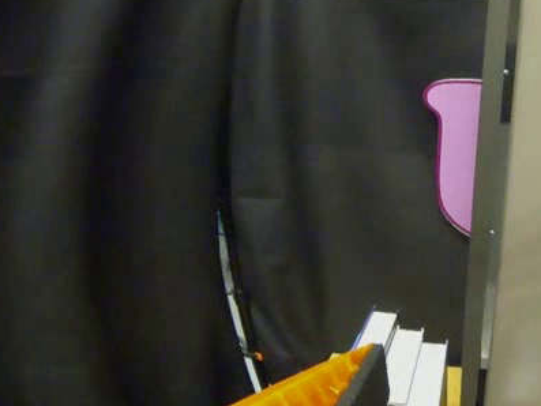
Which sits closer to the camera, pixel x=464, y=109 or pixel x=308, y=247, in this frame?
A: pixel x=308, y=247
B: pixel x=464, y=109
B: pixel x=464, y=109
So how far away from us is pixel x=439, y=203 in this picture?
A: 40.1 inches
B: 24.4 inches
B: 24.4 inches
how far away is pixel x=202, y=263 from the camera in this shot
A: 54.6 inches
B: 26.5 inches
B: 26.5 inches
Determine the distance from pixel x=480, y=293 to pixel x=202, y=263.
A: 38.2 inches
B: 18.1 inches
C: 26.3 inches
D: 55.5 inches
B: 18.1 inches
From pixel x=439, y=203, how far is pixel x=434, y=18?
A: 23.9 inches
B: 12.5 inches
B: 12.5 inches
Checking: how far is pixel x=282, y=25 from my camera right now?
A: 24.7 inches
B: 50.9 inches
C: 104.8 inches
A: 24.7 inches
